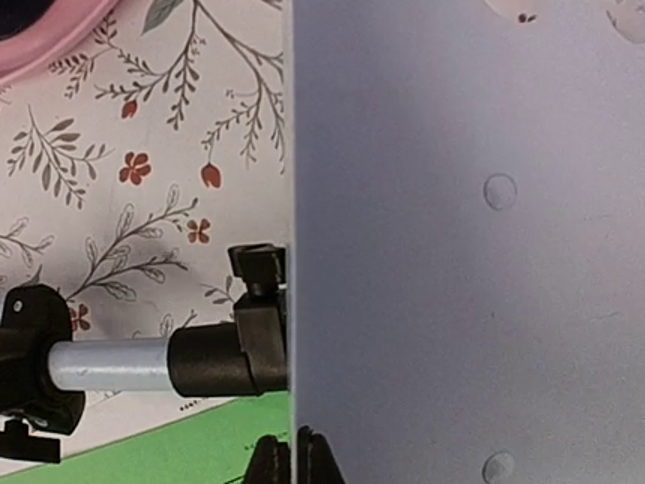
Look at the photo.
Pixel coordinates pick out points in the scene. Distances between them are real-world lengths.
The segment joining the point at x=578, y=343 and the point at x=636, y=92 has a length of 10 cm.
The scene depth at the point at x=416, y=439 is 14 cm.
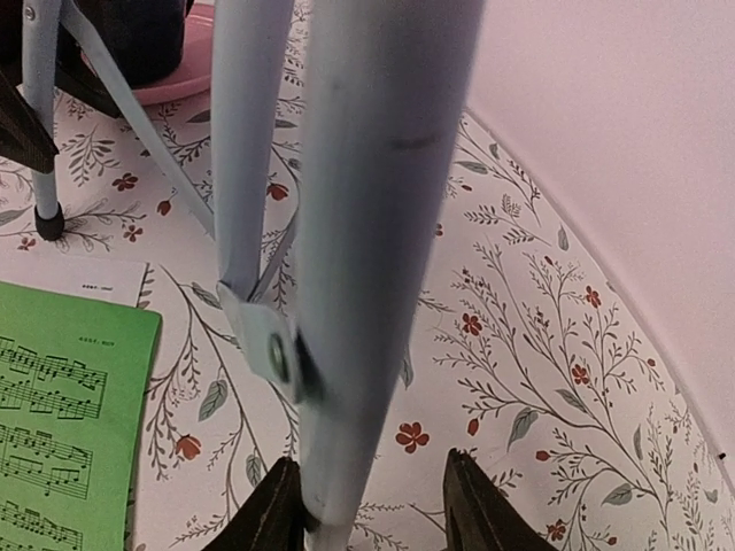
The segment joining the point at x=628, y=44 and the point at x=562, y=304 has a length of 23 cm.
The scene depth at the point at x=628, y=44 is 24 cm.
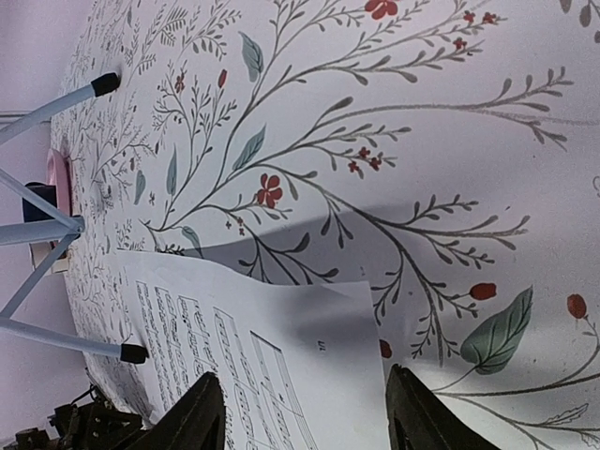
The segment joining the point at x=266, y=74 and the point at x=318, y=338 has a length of 12 cm.
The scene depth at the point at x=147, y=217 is 23 cm.
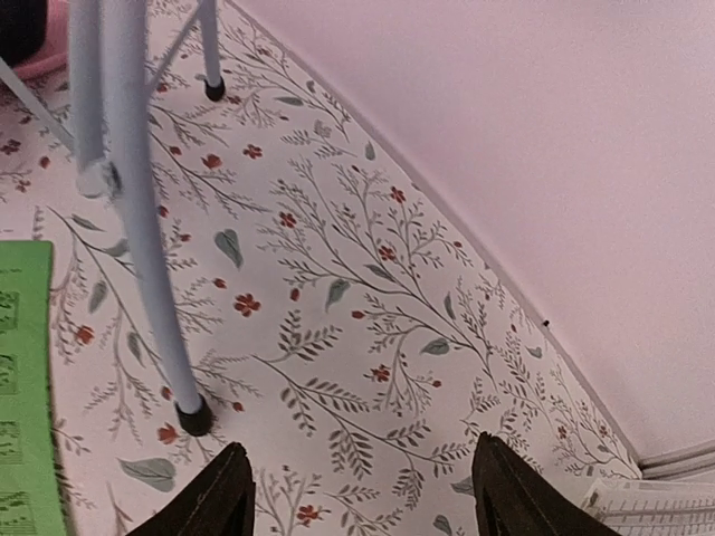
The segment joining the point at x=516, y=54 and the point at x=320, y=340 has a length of 31 cm.
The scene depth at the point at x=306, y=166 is 33 cm.
